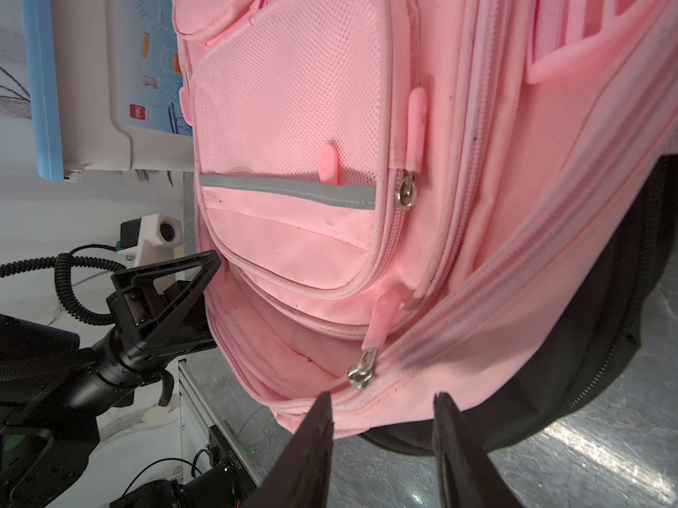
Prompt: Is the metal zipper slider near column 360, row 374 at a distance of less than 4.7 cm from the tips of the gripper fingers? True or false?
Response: true

